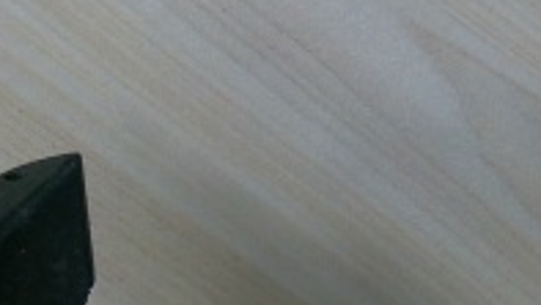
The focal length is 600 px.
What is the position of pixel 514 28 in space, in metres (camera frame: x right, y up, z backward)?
(0.063, 0.032, -0.149)

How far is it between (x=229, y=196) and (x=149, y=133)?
23mm

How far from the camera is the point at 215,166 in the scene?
138mm

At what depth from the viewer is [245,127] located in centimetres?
13.9

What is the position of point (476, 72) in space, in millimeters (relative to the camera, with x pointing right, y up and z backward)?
(52, 20, -147)

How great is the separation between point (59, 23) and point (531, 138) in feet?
0.38

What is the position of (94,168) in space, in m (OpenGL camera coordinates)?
(-0.039, -0.004, -0.135)

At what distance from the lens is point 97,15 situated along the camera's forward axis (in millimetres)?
139

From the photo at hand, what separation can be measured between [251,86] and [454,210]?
2.25 inches

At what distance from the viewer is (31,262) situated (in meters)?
0.07

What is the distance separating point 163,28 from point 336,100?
4.4 centimetres

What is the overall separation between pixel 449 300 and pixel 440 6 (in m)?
0.07

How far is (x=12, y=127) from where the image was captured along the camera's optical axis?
13.4cm

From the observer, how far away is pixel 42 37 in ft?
0.45

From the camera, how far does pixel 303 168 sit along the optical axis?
140 millimetres

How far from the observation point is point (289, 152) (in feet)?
0.46

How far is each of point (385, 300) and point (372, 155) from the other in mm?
34

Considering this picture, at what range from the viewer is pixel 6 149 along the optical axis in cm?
13.3
